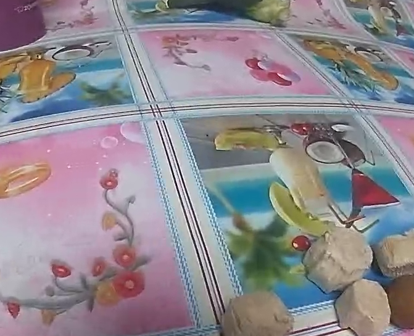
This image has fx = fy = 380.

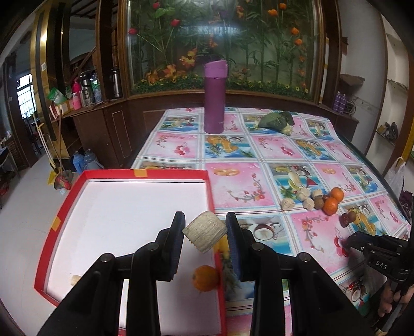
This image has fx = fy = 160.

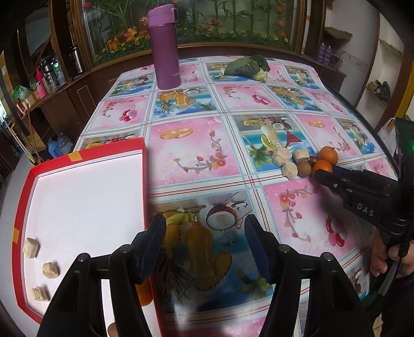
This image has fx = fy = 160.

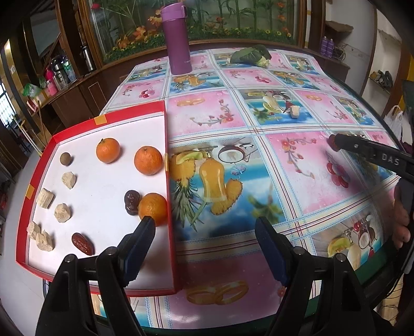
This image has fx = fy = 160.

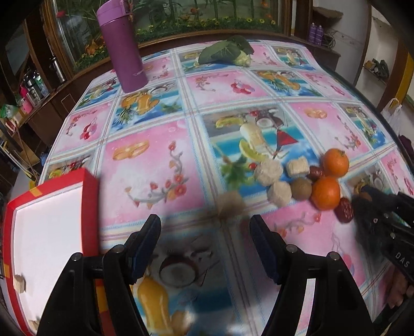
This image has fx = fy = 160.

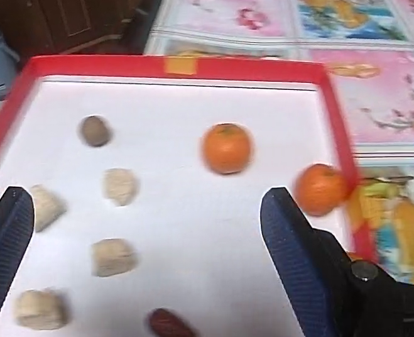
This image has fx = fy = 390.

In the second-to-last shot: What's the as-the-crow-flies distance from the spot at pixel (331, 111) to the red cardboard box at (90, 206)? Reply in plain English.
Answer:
It's about 39.4 cm.
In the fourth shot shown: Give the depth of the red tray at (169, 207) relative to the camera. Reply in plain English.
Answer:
Looks like 13.2 cm.
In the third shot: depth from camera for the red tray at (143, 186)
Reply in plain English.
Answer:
Depth: 16.0 cm.
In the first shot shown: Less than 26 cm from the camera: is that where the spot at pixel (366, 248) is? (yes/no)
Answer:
yes
